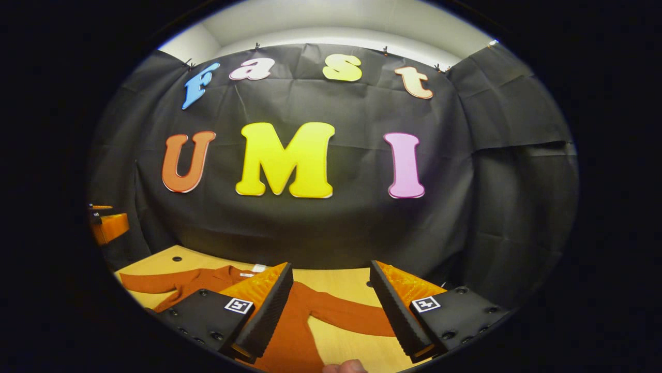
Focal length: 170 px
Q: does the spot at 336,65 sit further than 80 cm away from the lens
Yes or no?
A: No
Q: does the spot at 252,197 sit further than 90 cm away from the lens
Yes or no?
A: No
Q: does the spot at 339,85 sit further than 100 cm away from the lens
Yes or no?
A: No
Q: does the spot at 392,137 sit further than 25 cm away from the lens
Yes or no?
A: Yes
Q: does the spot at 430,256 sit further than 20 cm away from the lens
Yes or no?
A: Yes
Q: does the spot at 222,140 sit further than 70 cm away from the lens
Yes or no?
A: No
